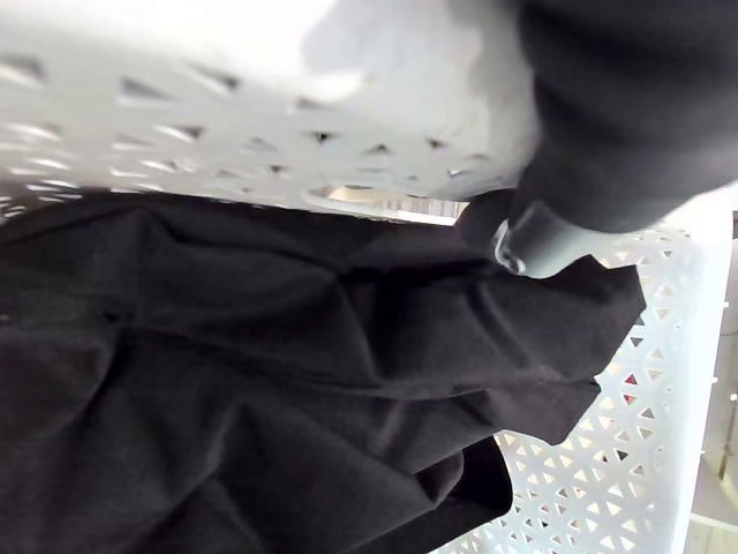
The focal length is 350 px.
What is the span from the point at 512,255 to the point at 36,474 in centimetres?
13.9

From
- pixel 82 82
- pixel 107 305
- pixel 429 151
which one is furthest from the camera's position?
pixel 107 305

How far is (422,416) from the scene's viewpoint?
137 mm

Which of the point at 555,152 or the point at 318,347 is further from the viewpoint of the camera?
the point at 318,347

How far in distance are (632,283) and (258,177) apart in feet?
0.528

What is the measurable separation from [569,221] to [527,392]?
0.342ft

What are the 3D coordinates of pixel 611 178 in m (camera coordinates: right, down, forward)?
(0.040, -0.018, 0.059)

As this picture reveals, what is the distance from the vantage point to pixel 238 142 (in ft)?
0.207

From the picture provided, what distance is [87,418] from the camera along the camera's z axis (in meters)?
0.098

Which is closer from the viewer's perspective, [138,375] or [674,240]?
[138,375]

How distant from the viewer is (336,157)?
2.79 inches

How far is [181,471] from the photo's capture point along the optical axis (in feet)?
0.339

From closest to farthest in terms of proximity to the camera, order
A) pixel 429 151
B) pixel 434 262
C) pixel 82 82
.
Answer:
pixel 82 82, pixel 429 151, pixel 434 262

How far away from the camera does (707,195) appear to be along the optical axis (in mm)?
149

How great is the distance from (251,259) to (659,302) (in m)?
0.206

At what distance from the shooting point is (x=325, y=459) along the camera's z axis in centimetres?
11.9

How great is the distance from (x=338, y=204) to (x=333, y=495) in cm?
9.7

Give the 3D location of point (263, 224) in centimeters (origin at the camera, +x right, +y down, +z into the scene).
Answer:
(-3.6, -1.9, 10.8)

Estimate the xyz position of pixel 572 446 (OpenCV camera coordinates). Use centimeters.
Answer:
(11.5, 9.4, 20.6)

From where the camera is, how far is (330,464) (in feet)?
0.390

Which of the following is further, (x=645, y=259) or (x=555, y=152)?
(x=645, y=259)

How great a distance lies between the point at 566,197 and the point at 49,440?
0.141 meters

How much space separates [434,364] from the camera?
12.5 centimetres
